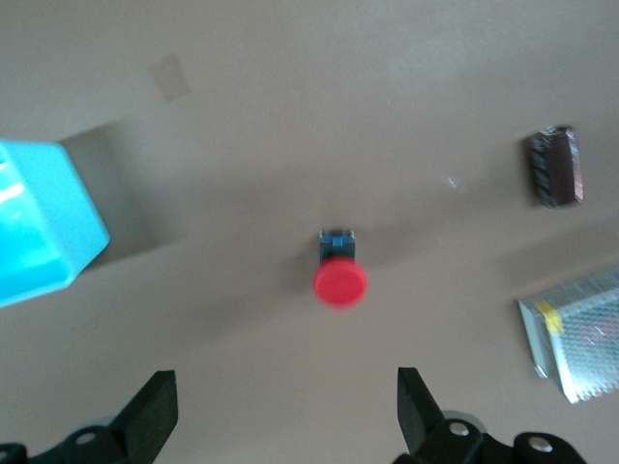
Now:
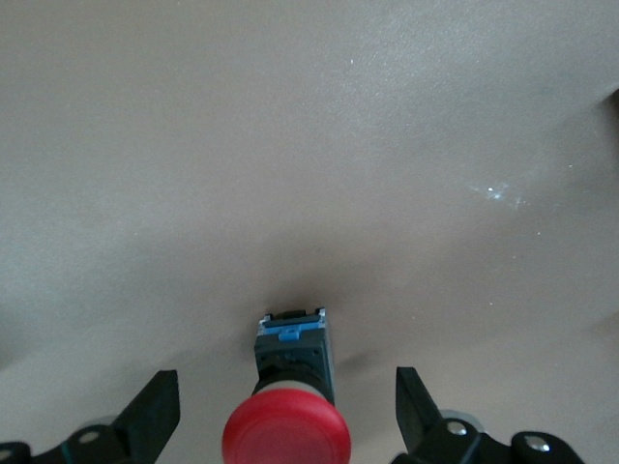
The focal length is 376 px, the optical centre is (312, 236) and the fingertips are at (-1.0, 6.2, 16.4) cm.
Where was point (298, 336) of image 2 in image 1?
[342, 245]
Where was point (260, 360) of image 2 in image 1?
[323, 250]
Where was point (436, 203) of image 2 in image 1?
[420, 181]
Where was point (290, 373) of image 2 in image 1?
[339, 255]
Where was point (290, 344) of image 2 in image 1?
[338, 248]
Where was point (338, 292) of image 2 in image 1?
[361, 224]
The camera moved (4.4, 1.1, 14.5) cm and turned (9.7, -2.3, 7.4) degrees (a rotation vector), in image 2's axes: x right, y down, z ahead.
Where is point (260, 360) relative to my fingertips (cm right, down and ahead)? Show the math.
Same point in image 1: (323, 250)
Lens distortion: small
Without the rotation = (323, 250) rotated by (-9.7, 2.3, -7.4) degrees = (344, 312)
Disparity in x = 344 - 260 = 84 px
Pixels from centre = 344 - 312 = 32 px
Depth = (focal length * move right - pixels from centre * move ahead) / disparity = (376 * 4.4 - 32 * 14.5) / 84 = (1654.4 - 464) / 84 = 1190.4 / 84 = 14.2 cm
Right of the camera = (x - centre x) * depth / focal length = (260 - 312) * 14.2 / 376 = -2.0 cm
Down from the camera = (y - centre y) * depth / focal length = (360 - 236) * 14.2 / 376 = 4.7 cm
From the fingertips = (right, down, depth) - fingertips = (-2.0, 4.7, 14.2) - (-1.0, 6.2, 16.4) = (-1.0, -1.5, -2.2) cm
Would the fingertips close on that exact spot? maybe
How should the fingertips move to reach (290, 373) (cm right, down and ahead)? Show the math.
Same point in image 1: (339, 255)
Lens distortion: small
Without the rotation = (339, 255) rotated by (-9.7, 2.3, -7.4) degrees = (361, 315)
Disparity in x = 361 - 290 = 71 px
Pixels from centre = 361 - 312 = 49 px
Depth = (focal length * move right - pixels from centre * move ahead) / disparity = (376 * 4.4 - 49 * 14.5) / 71 = (1654.4 - 710.5) / 71 = 943.9 / 71 = 13.3 cm
Right of the camera = (x - centre x) * depth / focal length = (290 - 312) * 13.3 / 376 = -0.8 cm
Down from the camera = (y - centre y) * depth / focal length = (373 - 236) * 13.3 / 376 = 4.8 cm
From the fingertips = (right, down, depth) - fingertips = (-0.8, 4.8, 13.3) - (-1.0, 6.2, 16.4) = (0.2, -1.4, -3.1) cm
Would the fingertips close on that exact spot? maybe
